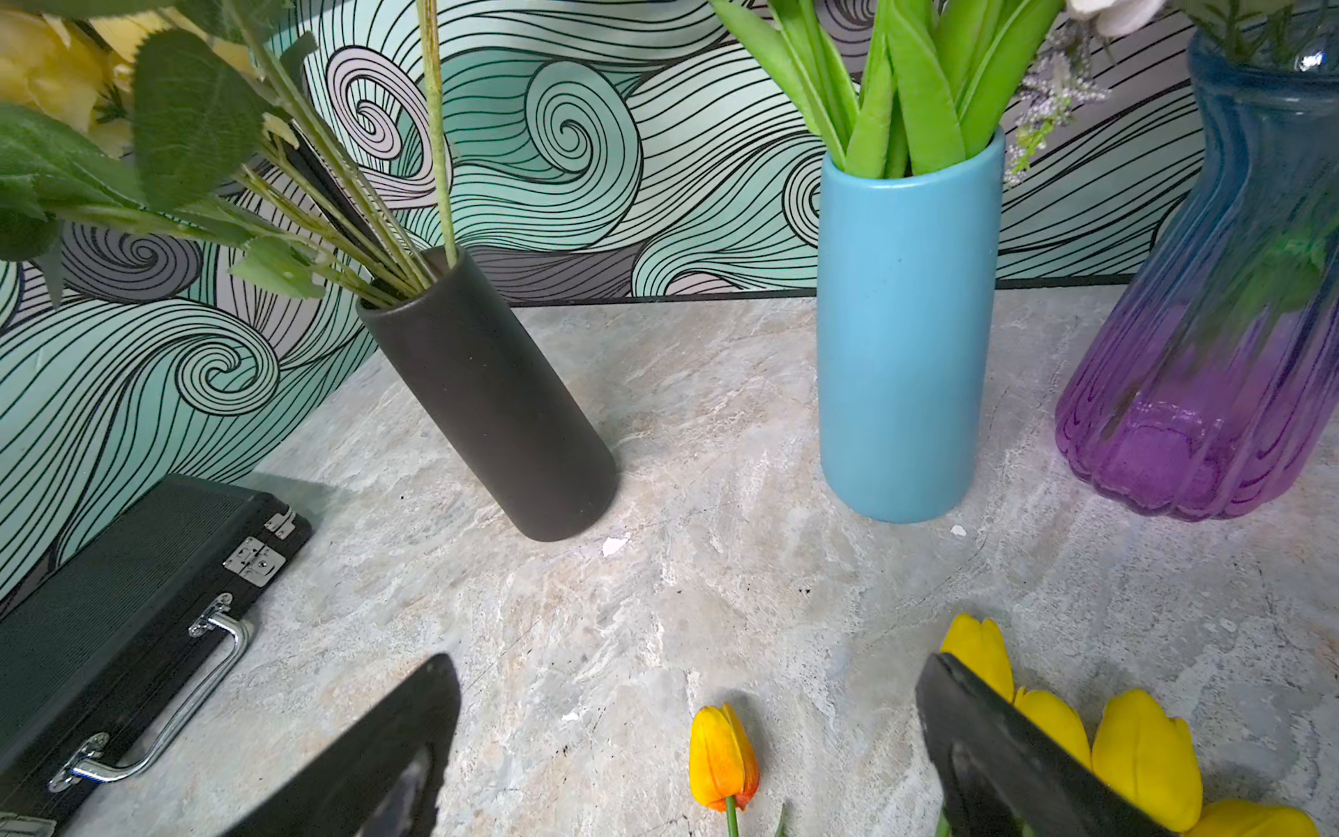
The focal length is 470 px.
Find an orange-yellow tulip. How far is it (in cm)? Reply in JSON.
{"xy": [720, 758], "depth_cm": 23.8}
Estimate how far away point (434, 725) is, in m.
0.09
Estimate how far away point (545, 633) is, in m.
0.34
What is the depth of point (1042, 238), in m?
0.45
